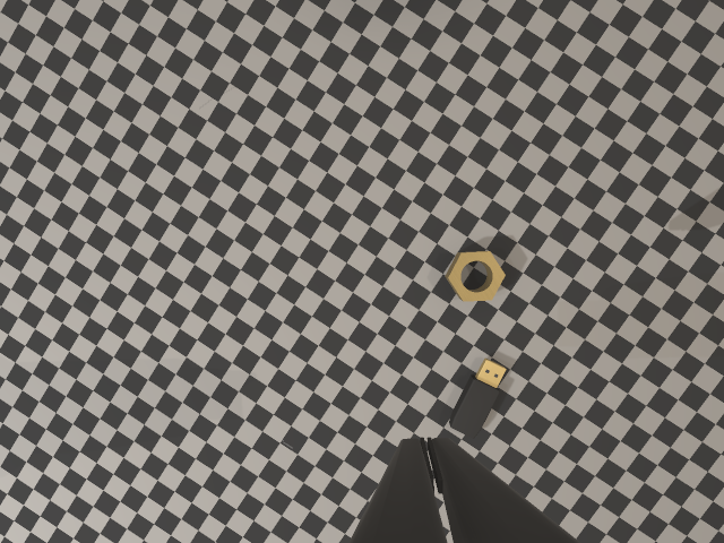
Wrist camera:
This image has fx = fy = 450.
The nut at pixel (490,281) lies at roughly 23.8 cm from the camera.
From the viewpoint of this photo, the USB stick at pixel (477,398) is 24.3 cm away.
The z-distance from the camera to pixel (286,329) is 25.6 cm.
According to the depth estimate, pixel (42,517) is 27.1 cm from the camera.
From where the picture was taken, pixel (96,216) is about 25.8 cm away.
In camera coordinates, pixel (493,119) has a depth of 24.3 cm.
